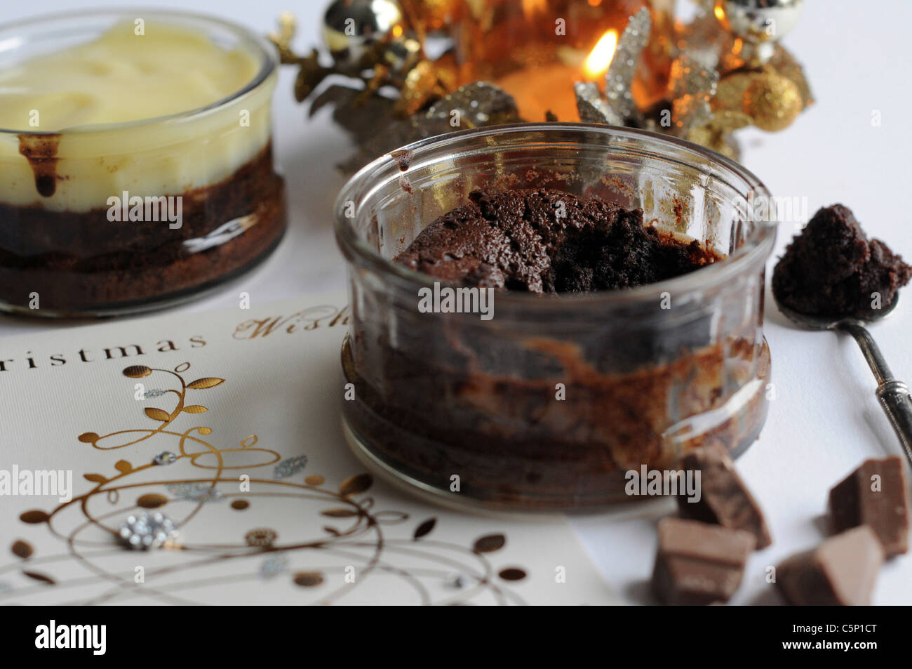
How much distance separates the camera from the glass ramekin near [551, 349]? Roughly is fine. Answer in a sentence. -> From where the picture was taken, the glass ramekin near [551, 349] is about 31 centimetres away.
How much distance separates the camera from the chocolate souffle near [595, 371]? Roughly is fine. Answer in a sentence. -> From where the picture was taken, the chocolate souffle near [595, 371] is about 31 centimetres away.
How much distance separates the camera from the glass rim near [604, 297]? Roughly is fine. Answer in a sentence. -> From where the picture was taken, the glass rim near [604, 297] is about 30 centimetres away.
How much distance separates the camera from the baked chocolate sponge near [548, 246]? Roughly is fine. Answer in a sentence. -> From where the picture was taken, the baked chocolate sponge near [548, 246] is about 36 centimetres away.
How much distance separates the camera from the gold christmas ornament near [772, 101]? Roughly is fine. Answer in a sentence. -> From where the picture was taken, the gold christmas ornament near [772, 101] is about 42 centimetres away.
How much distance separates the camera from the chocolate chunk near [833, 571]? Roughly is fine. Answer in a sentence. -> From where the picture was taken, the chocolate chunk near [833, 571] is about 29 centimetres away.
